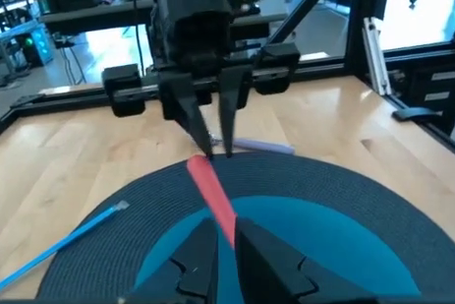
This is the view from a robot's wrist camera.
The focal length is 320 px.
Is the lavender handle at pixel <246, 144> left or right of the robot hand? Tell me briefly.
Hmm, right.
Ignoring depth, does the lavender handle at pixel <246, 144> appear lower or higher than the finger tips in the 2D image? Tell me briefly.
The lavender handle at pixel <246, 144> is higher in the 2D image.
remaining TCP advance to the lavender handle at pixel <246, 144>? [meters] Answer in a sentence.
That'd be 0.351 meters.
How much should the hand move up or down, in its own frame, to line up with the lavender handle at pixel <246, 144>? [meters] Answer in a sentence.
It's 0.063 meters down.
